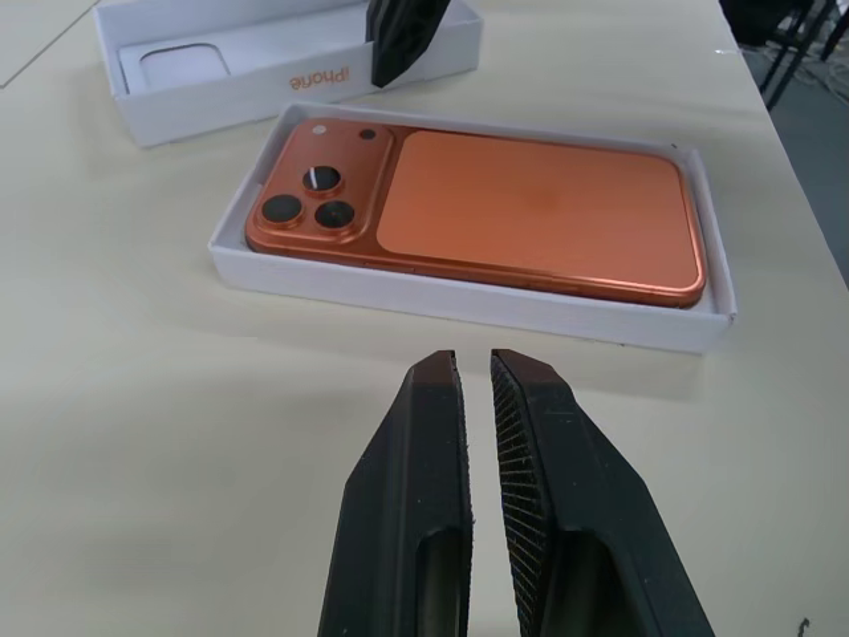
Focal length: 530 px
Operator: The phone @ [385, 179] to the white box @ [665, 328], how far?
Robot: 0.112 m
Operator: please estimate depth for the phone
Robot: 0.196 m
Operator: Depth estimate for the white box @ [665, 328], please.
Robot: 0.173 m
